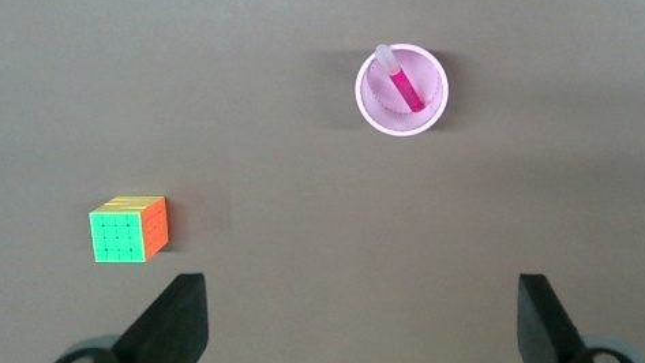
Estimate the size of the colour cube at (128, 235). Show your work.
Real span ≈ 7.6 cm
Edge pixels: (128, 197), (128, 261)
Apparent span = 261 − 197 = 64 px
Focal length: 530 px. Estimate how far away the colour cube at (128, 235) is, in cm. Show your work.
Distance = focal length × real span ÷ apparent span = 530 × 7.6 ÷ 64 = 62.9 cm
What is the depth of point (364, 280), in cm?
65.1
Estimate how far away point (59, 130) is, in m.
0.637
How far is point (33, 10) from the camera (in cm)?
61.4
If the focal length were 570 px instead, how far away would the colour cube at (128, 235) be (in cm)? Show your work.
Distance = focal length × real span ÷ apparent span = 570 × 7.6 ÷ 64 = 67.7 cm
